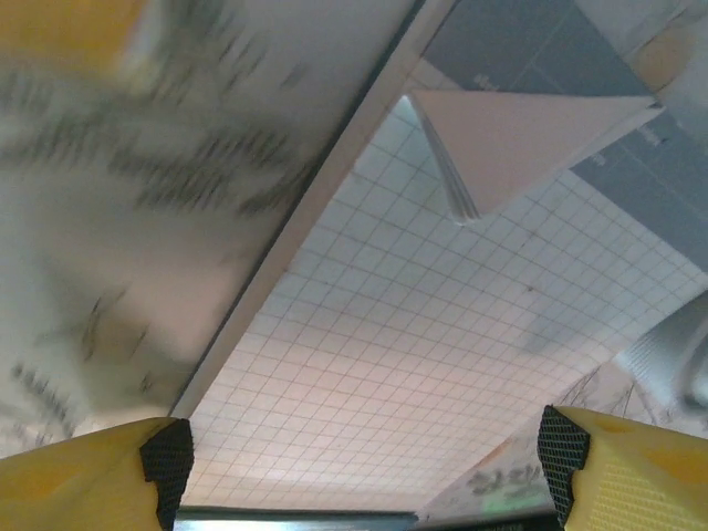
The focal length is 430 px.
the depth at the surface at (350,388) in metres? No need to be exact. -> 0.11
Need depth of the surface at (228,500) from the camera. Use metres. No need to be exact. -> 0.13
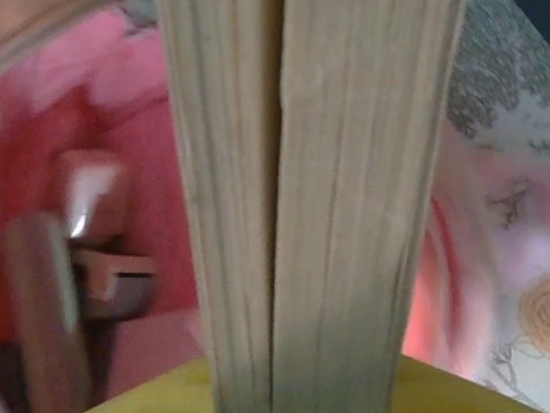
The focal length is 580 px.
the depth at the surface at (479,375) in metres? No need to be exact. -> 0.30
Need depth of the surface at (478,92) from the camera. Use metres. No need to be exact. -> 0.33
